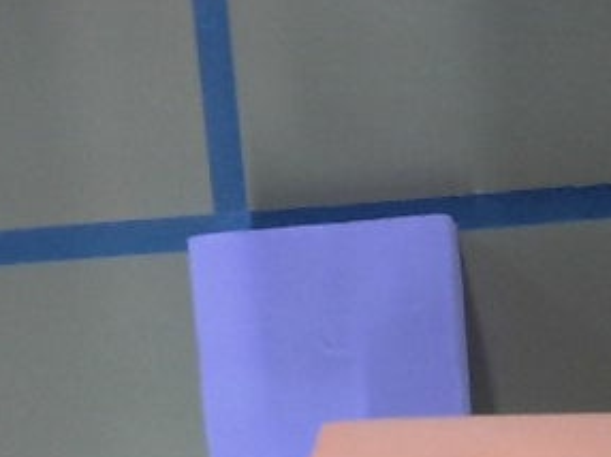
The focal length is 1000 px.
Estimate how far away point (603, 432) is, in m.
0.166
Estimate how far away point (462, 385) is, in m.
0.223
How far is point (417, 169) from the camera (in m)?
0.279
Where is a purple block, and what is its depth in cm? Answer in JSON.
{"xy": [327, 321], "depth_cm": 22.4}
